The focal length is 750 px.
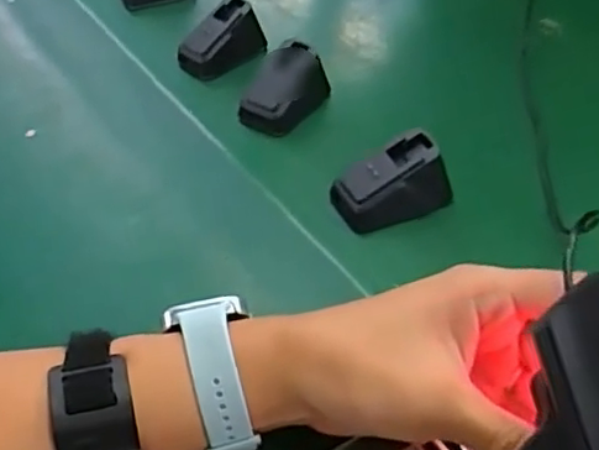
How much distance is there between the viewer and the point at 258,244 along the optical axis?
0.45 m

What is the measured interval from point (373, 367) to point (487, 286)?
0.189 feet

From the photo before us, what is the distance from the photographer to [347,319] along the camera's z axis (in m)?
0.33

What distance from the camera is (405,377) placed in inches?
12.18

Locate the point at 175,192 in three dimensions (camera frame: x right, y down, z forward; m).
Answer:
(-0.081, -0.021, 0.489)

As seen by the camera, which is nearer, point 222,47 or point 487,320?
point 487,320

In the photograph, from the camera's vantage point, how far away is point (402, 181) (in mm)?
462

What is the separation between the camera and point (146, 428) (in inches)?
12.69

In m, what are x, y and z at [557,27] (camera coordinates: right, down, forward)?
(0.194, -0.152, 0.606)

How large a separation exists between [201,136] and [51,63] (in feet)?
0.56

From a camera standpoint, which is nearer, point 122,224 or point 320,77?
point 122,224

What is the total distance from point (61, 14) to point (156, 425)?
44.7 centimetres

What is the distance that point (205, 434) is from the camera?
33.5cm

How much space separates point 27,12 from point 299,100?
0.29 meters

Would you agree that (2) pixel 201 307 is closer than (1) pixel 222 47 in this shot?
Yes

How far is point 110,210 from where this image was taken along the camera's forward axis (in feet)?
1.57

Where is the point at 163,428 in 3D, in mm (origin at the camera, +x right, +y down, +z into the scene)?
(-59, 87, 325)

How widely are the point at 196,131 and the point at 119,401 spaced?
256 mm

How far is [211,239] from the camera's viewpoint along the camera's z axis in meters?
0.46

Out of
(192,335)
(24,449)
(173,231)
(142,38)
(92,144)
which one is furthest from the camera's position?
(142,38)

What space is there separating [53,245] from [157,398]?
17.1 cm

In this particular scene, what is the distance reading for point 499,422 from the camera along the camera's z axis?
30.1 cm

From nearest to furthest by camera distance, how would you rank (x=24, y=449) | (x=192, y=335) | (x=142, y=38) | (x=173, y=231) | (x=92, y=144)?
(x=24, y=449)
(x=192, y=335)
(x=173, y=231)
(x=92, y=144)
(x=142, y=38)
